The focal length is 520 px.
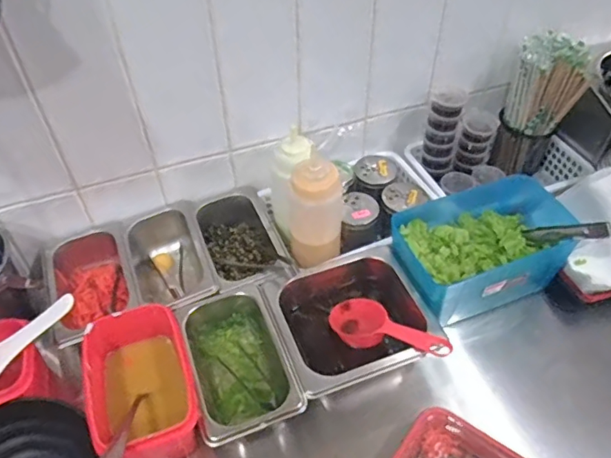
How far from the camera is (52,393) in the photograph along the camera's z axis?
63.3 centimetres

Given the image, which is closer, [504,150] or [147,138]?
[147,138]

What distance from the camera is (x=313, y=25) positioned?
0.634m

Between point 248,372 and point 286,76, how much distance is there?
36.6cm

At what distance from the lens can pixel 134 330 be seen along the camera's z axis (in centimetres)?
60.0

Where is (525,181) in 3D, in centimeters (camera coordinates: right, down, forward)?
(28.6, -6.1, 68.2)

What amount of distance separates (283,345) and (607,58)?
0.651 metres

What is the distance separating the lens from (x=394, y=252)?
0.665m

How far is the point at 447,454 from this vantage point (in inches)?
21.18

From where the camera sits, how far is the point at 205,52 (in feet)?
2.000

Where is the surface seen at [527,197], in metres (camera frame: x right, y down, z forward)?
(0.293, -0.041, 0.692)

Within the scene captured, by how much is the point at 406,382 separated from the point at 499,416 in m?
0.114

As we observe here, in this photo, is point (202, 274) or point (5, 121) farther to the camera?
point (202, 274)

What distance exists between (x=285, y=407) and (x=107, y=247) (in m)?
0.361

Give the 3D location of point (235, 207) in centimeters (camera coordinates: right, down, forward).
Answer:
(-10.5, -3.3, 78.7)

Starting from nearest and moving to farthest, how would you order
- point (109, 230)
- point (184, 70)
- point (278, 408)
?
point (278, 408), point (184, 70), point (109, 230)

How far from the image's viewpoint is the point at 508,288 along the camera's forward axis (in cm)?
63.9

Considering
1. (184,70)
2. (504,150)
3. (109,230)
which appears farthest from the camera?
(504,150)

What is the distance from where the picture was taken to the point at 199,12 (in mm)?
576

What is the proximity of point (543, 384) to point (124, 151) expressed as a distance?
58.2 centimetres

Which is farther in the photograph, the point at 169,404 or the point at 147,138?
the point at 147,138

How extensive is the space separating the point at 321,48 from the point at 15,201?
1.399ft

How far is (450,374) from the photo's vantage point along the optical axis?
648 millimetres
